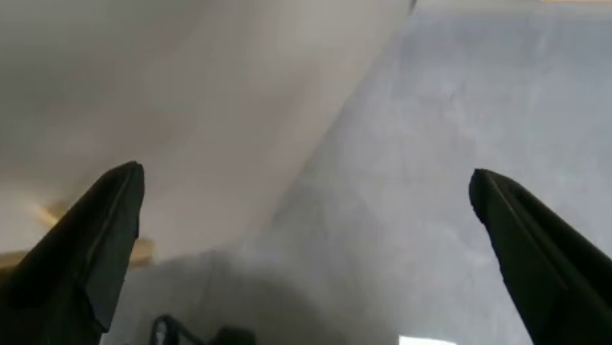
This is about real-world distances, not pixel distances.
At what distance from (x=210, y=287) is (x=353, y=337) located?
27.8 cm

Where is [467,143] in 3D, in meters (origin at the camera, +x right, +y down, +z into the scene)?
(0.283, -0.051, 0.786)

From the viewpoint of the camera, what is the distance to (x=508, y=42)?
31.45 inches

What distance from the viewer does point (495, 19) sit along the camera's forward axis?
63.4cm

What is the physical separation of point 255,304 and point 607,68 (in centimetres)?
74.4

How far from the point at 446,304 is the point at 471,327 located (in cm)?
5.5

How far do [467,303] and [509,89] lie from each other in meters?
0.383

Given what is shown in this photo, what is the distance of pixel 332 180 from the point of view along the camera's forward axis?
0.799 meters

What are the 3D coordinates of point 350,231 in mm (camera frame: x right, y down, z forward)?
(78, 109, 784)

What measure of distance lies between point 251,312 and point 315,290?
125 millimetres

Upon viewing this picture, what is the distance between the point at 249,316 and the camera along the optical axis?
0.780m

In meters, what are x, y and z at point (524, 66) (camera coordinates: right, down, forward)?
(0.381, -0.185, 0.790)

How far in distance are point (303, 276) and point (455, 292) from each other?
0.871ft

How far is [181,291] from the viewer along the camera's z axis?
0.799m

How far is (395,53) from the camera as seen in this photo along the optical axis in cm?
81.2

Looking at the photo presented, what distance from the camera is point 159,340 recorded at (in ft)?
1.846

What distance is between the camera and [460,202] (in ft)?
2.532

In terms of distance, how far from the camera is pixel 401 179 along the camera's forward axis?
789 mm
